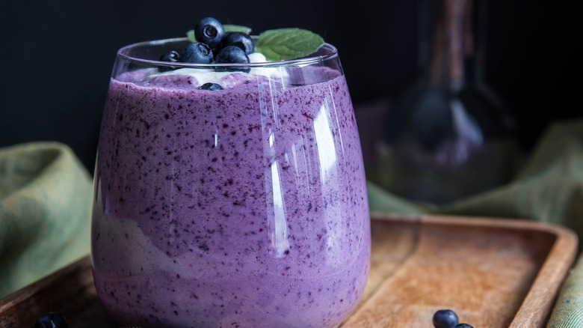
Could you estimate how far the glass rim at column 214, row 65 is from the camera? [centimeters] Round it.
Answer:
around 30 centimeters
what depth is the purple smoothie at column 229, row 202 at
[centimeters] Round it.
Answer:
around 31 centimeters
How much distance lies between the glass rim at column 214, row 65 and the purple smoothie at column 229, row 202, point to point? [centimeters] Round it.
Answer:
around 4 centimeters
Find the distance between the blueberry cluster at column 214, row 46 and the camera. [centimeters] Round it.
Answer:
around 33 centimeters
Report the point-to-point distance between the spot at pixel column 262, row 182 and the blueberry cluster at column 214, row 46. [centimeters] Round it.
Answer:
around 5 centimeters
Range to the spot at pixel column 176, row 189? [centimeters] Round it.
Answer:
around 31 centimeters
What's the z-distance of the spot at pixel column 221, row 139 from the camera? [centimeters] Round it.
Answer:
around 30 centimeters
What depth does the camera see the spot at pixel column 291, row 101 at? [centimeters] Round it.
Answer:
around 31 centimeters
